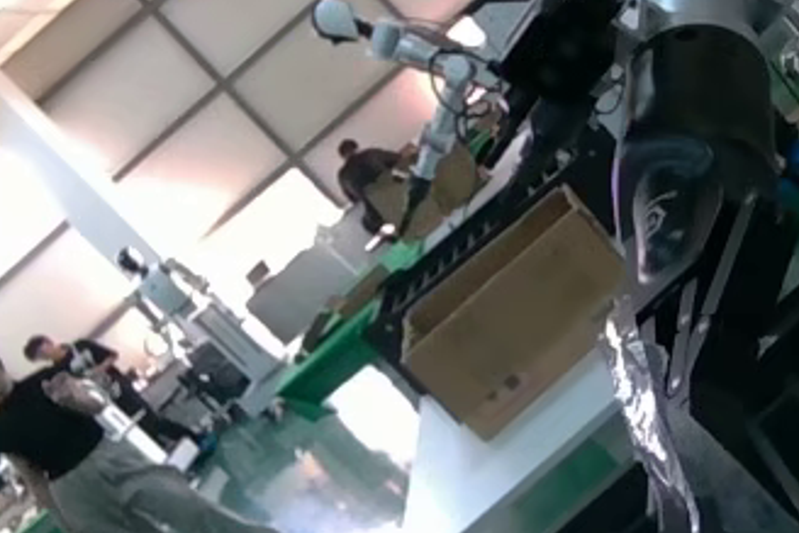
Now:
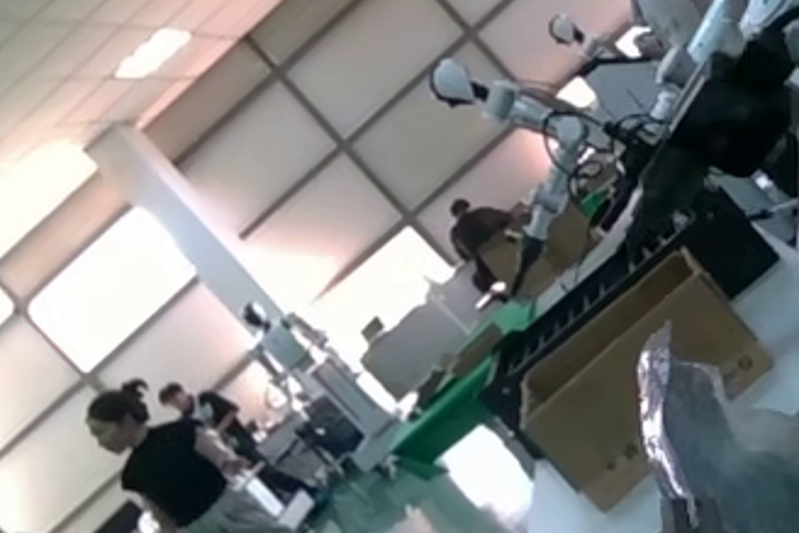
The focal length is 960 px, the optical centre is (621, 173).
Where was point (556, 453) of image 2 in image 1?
[438, 388]
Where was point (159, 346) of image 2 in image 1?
[27, 294]
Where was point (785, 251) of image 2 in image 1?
hidden
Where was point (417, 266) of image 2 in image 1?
[304, 208]
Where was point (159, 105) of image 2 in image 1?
[18, 40]
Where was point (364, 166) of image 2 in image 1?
[245, 106]
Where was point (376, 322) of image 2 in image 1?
[261, 266]
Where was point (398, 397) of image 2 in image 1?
[285, 341]
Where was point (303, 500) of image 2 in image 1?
[188, 447]
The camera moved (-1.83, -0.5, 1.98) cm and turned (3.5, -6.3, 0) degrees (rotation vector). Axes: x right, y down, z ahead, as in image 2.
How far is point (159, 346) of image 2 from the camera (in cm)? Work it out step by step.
In image 1: (27, 294)
Lens distortion: too large to triangulate
Estimated depth ≈ 663.2 cm
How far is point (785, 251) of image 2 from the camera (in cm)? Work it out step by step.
In image 1: hidden, so can't triangulate
Estimated depth ≈ 166.0 cm
